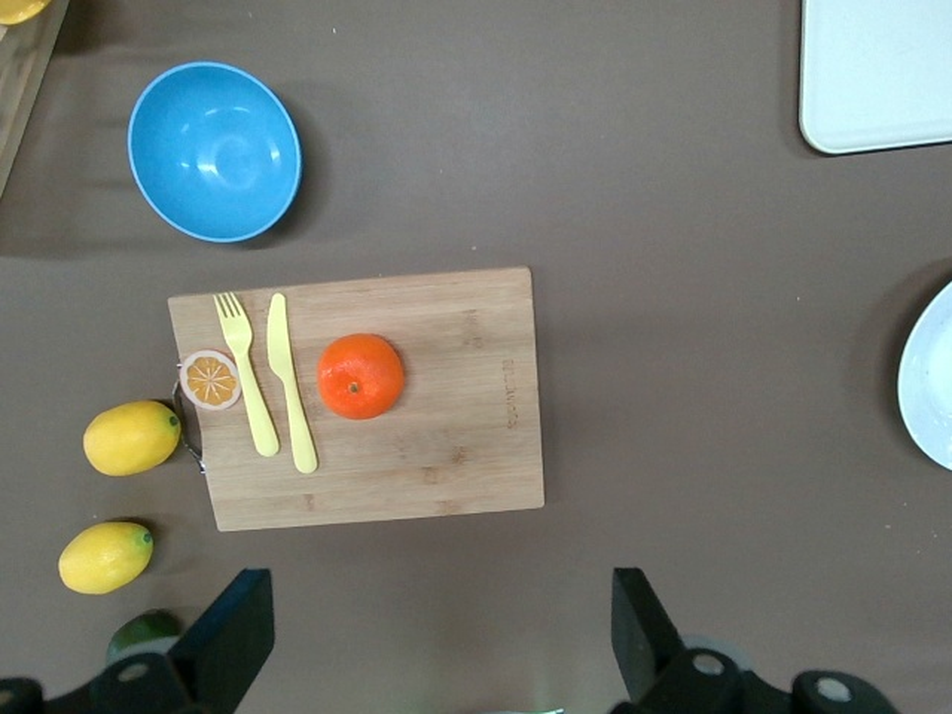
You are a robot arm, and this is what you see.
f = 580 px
gripper pushed 830 mm where it points... still short of the yellow knife located at column 278, row 338? No.
gripper pushed 100 mm where it points... still short of the orange located at column 359, row 368? Yes.
Across and up/down, how far is the yellow knife located at column 278, row 338 from where the TCP is pointing in mm? left 176, up 53
The orange located at column 359, row 368: left or right of the hand? left
From the gripper's perspective, how far above or below its aim is the orange located at column 359, row 368 in mm? up 30
